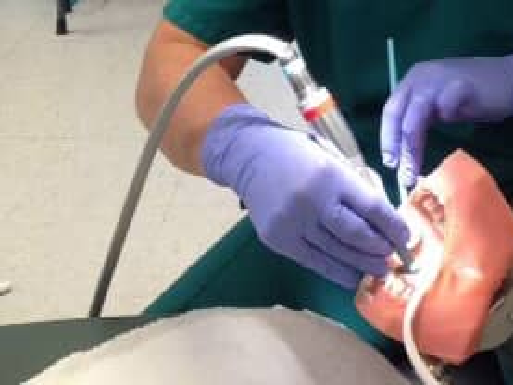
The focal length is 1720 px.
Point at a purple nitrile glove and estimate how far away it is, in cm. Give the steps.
Location: (302, 197)
Endpoints: (212, 124), (386, 265)
Size in the image = √((386 - 212)² + (265 - 124)²) = 224 px
Real size ≈ 19.1 cm
Distance from the camera = focal length · real size / size in the image = 1720 · 19.1 / 224 = 146.7 cm
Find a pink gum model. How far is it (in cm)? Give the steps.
Location: (465, 254)
Endpoints: (419, 348), (482, 167)
Size in the image = √((482 - 419)² + (348 - 167)²) = 192 px
Real size ≈ 14.9 cm
Distance from the camera = focal length · real size / size in the image = 1720 · 14.9 / 192 = 133.5 cm
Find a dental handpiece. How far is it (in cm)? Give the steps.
Location: (332, 124)
Endpoints: (289, 47), (412, 265)
Size in the image = √((412 - 289)² + (265 - 47)²) = 250 px
Real size ≈ 20.2 cm
Distance from the camera = focal length · real size / size in the image = 1720 · 20.2 / 250 = 139.0 cm
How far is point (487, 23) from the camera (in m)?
1.676
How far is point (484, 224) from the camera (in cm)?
133.2
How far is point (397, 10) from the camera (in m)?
1.704
